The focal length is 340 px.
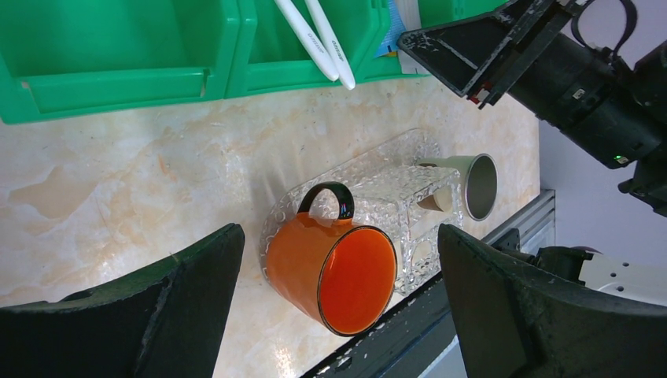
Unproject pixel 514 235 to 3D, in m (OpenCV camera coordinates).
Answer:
(0.340, 0.089, 0.653)

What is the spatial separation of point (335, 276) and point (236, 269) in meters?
0.185

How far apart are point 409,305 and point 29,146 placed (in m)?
0.426

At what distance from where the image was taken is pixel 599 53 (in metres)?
0.251

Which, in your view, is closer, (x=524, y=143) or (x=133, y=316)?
(x=133, y=316)

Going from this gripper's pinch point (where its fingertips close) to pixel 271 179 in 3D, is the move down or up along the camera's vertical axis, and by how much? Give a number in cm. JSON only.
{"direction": "up", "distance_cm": 2.8}

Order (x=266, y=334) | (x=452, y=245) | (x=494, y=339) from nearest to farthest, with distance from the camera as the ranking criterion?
(x=494, y=339) → (x=452, y=245) → (x=266, y=334)

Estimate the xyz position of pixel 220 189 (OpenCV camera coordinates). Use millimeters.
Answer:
(-98, 0, 282)

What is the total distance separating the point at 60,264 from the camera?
217 mm

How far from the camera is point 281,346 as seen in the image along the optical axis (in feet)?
1.101

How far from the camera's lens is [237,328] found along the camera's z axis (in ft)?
0.993

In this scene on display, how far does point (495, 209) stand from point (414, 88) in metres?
0.306

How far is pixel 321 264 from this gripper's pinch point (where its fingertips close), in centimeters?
10.1

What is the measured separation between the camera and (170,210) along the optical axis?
25.8 cm

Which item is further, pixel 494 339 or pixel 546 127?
pixel 546 127

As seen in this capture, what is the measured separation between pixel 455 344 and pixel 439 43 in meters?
0.459

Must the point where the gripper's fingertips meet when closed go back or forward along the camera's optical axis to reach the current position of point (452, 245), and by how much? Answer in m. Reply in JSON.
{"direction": "back", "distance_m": 0.020}

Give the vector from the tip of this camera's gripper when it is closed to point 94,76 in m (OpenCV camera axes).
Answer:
(-0.134, -0.081, 0.035)

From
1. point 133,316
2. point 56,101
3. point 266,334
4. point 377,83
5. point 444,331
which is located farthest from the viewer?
point 444,331

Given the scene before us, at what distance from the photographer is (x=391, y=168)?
41.2cm

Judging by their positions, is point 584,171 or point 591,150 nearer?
point 591,150

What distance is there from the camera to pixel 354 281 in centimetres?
31.0

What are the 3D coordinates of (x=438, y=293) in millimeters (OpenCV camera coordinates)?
(147, 154, 501)

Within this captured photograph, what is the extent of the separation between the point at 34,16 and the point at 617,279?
61.0 centimetres

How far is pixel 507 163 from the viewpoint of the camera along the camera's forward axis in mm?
623

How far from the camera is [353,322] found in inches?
11.01

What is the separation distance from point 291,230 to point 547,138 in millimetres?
722
